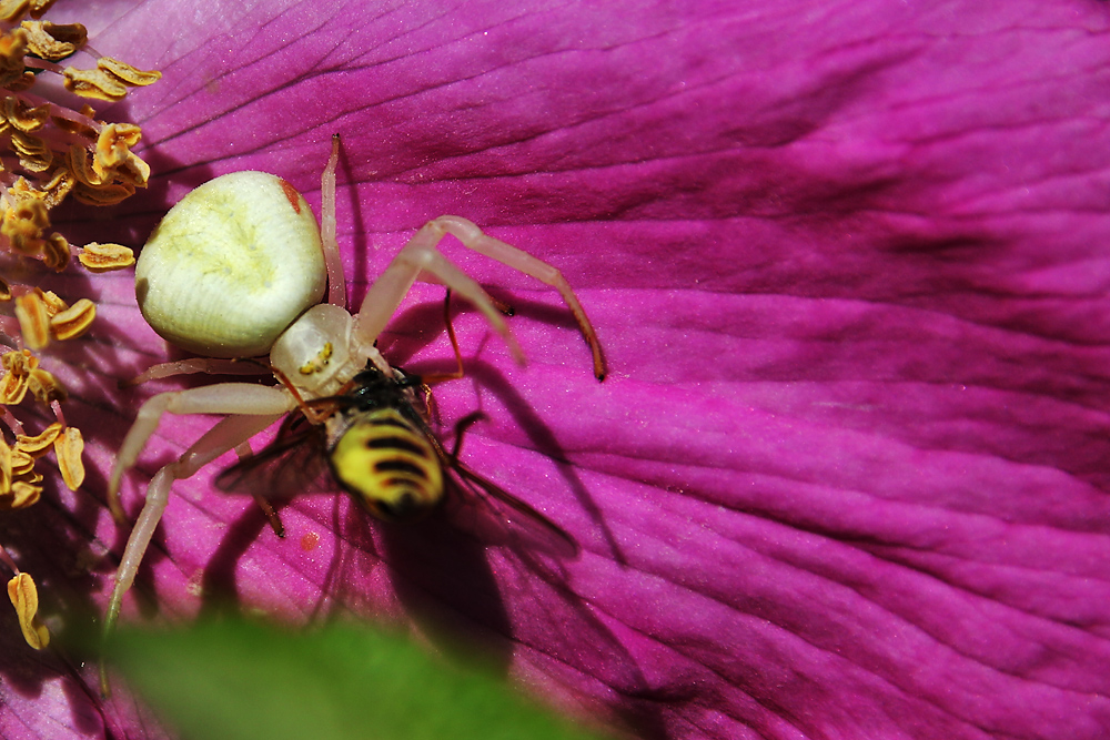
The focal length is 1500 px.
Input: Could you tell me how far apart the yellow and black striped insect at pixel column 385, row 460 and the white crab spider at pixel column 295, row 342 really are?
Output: 0.8 centimeters
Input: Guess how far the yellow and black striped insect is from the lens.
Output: 5.0 centimeters
